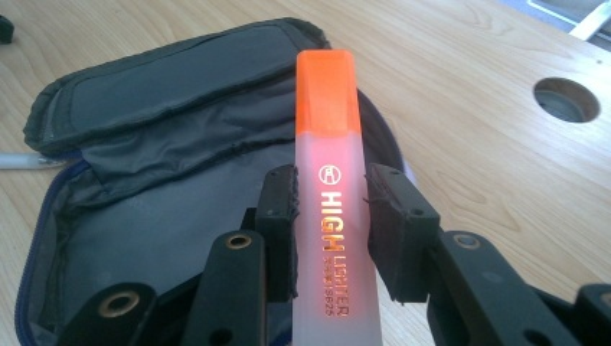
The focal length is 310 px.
<question>Compute the depth of the surface at [167, 270] in camera coordinates. Measure in meters.</question>
<answer>approx. 0.179 m</answer>
<question>Is the surface at [345, 22] or the surface at [175, 235] the nearer one?</question>
<answer>the surface at [175, 235]</answer>
<question>Out of the surface at [25, 105] and the surface at [254, 248], which one is the farther away?</question>
<answer>the surface at [25, 105]</answer>
<question>Please tell me the depth of the surface at [437, 254] as seen from the camera. Measure in meters.</question>
<answer>approx. 0.069 m</answer>
<question>Quick one: depth of the surface at [250, 310]? Measure in meters.</question>
<answer>approx. 0.051 m</answer>
